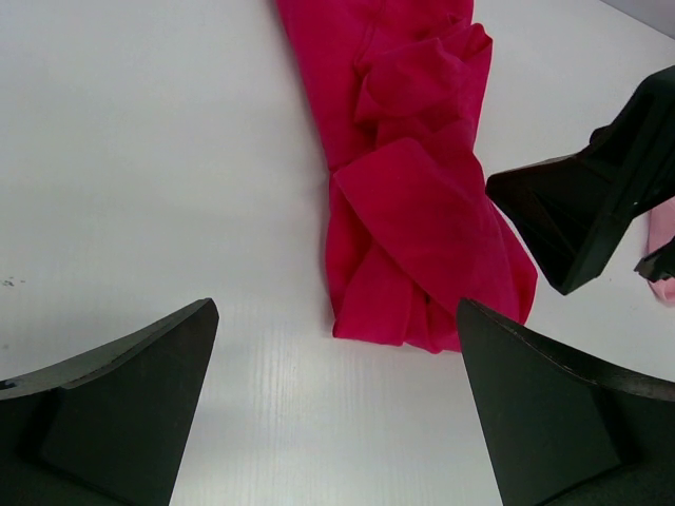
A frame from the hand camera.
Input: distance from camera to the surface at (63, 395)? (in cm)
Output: 6.9 centimetres
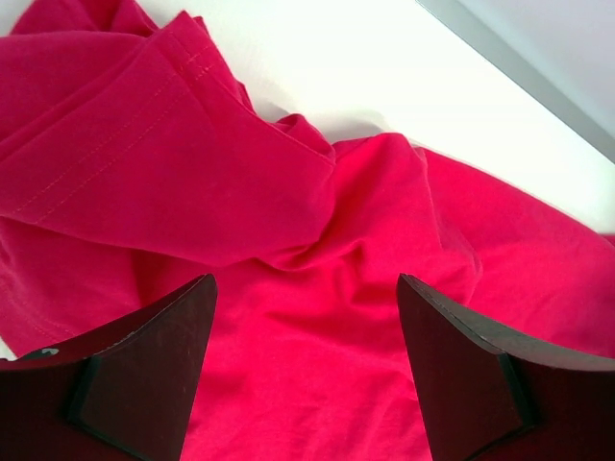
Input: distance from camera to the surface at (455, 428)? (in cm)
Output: 9.0 centimetres
